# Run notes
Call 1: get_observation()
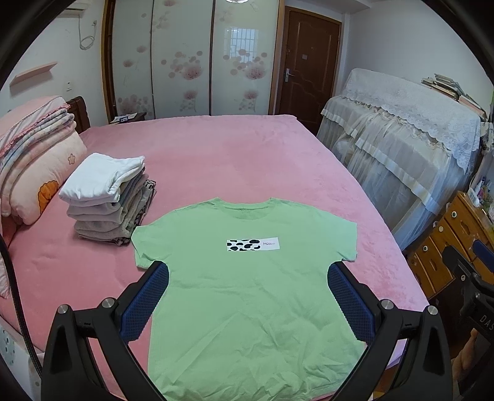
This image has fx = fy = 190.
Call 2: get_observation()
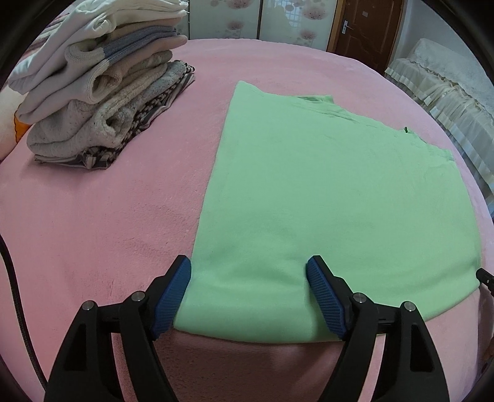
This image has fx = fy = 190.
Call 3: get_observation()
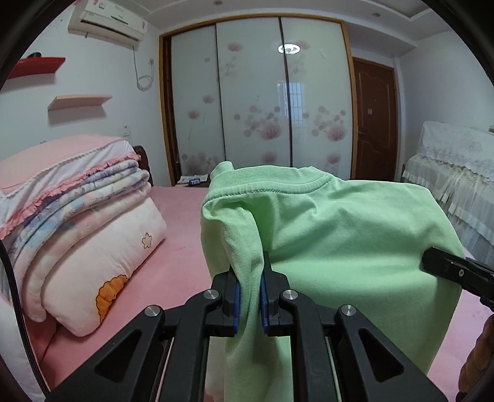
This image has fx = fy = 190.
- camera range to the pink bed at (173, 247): 768 mm
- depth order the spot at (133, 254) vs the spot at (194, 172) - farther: the spot at (194, 172)
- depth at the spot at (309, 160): 1840 mm
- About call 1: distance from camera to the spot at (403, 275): 403 mm
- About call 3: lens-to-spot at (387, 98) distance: 1813 mm
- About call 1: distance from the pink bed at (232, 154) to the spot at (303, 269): 631 mm
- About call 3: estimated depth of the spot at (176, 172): 2131 mm
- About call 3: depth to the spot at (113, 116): 1119 mm
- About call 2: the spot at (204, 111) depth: 217 mm
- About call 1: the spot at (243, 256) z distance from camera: 461 mm
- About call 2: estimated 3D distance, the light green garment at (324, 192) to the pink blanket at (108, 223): 177 mm
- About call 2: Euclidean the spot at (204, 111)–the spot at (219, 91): 72 mm
